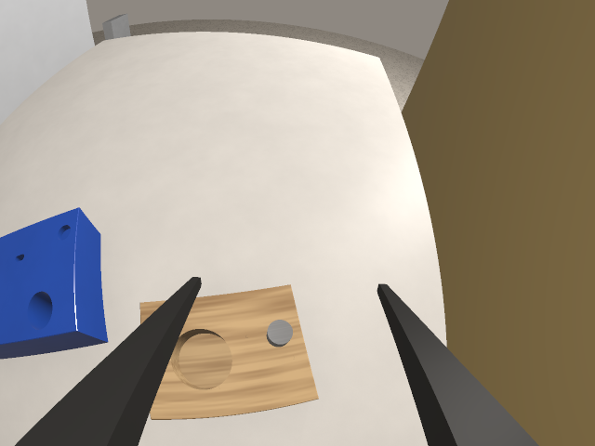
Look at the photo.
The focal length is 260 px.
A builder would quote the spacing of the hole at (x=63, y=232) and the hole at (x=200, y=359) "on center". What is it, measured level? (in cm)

15.0

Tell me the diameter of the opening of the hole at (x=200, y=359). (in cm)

4.0

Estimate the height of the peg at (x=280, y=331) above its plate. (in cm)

1.6

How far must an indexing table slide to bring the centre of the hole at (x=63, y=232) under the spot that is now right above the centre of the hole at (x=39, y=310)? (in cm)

6.6

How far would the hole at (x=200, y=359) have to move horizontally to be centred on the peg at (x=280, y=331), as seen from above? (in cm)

5.2

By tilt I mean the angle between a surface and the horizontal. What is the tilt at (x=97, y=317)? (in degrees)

90

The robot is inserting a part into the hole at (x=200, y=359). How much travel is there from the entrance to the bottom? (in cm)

1.9

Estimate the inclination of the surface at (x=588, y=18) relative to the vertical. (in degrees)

0

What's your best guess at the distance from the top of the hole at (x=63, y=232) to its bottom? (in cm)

0.6

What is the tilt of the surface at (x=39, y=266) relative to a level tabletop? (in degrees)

0

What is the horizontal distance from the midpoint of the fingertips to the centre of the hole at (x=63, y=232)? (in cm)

18.5

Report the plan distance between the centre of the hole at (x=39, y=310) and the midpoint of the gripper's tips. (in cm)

18.2

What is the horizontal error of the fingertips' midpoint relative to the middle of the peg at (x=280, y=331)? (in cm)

1.6

